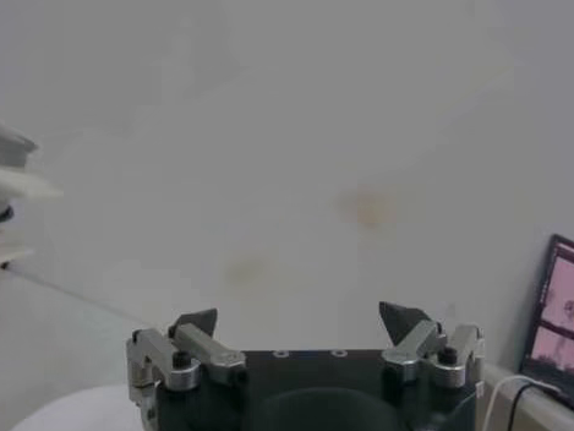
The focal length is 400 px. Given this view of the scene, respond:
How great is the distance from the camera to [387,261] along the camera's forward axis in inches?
27.49

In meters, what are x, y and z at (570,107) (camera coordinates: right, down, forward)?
(0.510, -0.194, 0.725)

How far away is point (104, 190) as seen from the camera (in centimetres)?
64.0

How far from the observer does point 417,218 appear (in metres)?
0.701

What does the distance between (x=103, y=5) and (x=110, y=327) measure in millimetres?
509

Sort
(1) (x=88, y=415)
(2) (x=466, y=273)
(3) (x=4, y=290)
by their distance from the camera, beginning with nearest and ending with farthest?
(1) (x=88, y=415) < (3) (x=4, y=290) < (2) (x=466, y=273)

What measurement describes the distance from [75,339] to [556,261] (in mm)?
793

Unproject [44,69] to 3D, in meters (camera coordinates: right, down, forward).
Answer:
(-0.389, -0.234, 0.639)

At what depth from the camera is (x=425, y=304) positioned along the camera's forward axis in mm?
711

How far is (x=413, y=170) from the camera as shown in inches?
27.37

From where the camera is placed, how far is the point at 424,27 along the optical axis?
68.4cm

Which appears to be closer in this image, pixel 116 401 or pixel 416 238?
pixel 116 401

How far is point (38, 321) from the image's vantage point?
1.701 ft

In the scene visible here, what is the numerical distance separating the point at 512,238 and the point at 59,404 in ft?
2.379

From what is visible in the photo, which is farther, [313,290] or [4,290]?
[313,290]

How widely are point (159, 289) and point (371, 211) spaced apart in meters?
0.376

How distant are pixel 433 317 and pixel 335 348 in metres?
0.183

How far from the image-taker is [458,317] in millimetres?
719

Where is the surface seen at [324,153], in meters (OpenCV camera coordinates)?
(0.063, -0.103, 0.675)

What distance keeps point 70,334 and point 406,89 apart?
24.90 inches

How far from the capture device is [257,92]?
0.658 m

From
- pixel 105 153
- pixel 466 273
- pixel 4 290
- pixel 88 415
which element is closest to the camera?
pixel 88 415

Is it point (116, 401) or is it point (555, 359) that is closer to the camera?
point (116, 401)
